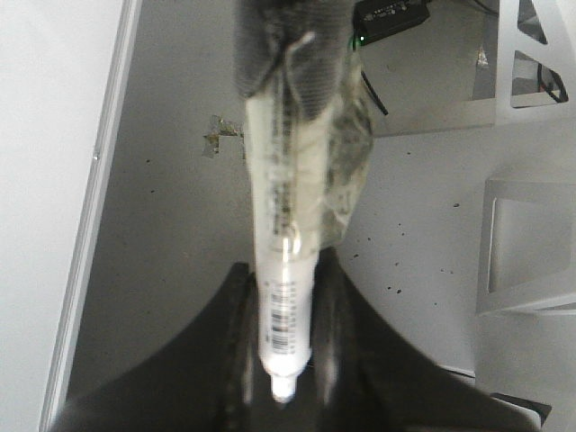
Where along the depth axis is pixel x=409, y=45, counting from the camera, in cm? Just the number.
121
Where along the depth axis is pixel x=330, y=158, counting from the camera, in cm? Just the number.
9
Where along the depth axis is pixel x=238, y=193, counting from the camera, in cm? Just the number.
106
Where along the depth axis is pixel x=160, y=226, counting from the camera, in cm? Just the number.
100
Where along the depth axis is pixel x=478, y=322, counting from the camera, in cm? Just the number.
48
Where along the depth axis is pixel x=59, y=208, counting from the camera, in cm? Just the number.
30
